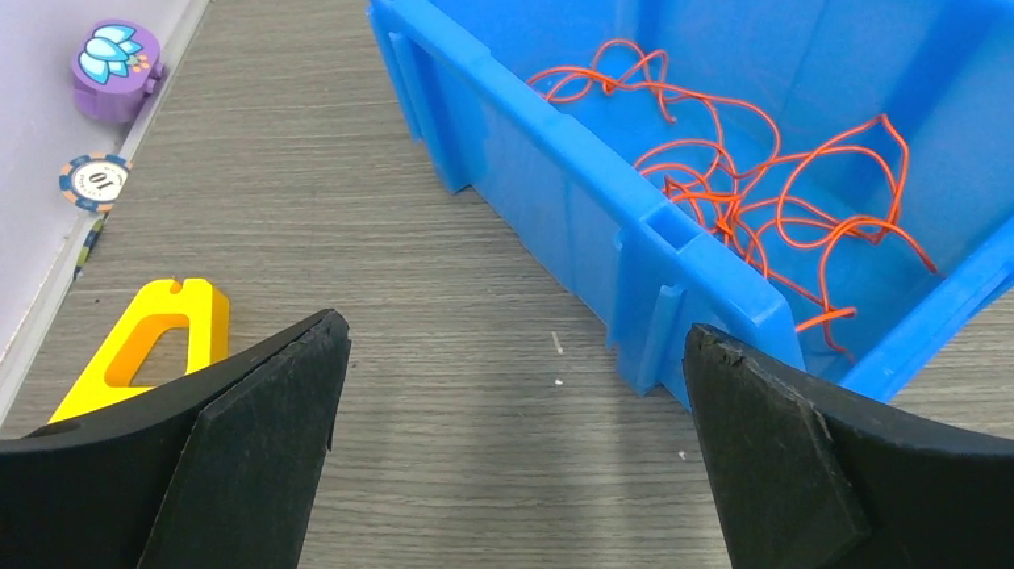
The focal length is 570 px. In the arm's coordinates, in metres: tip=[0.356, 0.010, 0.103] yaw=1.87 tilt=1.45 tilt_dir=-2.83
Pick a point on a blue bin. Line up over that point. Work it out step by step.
Blue bin: at (839, 34)
Where the gripper would land: (541, 437)
Offset right in the picture ≈ 0.120 m
Offset up in the picture ≈ 0.121 m
Picture right, in the arm's axes = (cos(yaw), sin(yaw)) = (cos(1.87), sin(1.87)) = (-0.295, 0.956)
Picture up, in the arm's axes = (-sin(yaw), cos(yaw)) = (-0.956, -0.295)
Move = offset right × picture right + offset up × picture up = 0.120 × (-0.295, 0.956) + 0.121 × (-0.956, -0.295) = (-0.151, 0.079) m
Target = tip + move = (0.356, 0.010) + (-0.151, 0.079) = (0.205, 0.089) m
Distance to move = √((-0.151)² + 0.079²) = 0.170 m
Already lined up (within 0.02 m)? 0.170 ≥ 0.02, so no
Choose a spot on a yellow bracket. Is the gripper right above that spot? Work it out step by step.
Yellow bracket: at (172, 304)
Where the gripper would land: (541, 437)
Offset right in the picture ≈ -0.163 m
Offset up in the picture ≈ 0.058 m
Picture right, in the arm's axes = (cos(yaw), sin(yaw)) = (cos(1.87), sin(1.87)) = (-0.295, 0.956)
Picture up, in the arm's axes = (-sin(yaw), cos(yaw)) = (-0.956, -0.295)
Move = offset right × picture right + offset up × picture up = -0.163 × (-0.295, 0.956) + 0.058 × (-0.956, -0.295) = (-0.007, -0.173) m
Target = tip + move = (0.356, 0.010) + (-0.007, -0.173) = (0.349, -0.163) m
Distance to move = √((-0.007)² + (-0.173)²) = 0.173 m
Lined up (within 0.02 m)? 0.173 ≥ 0.02, so no
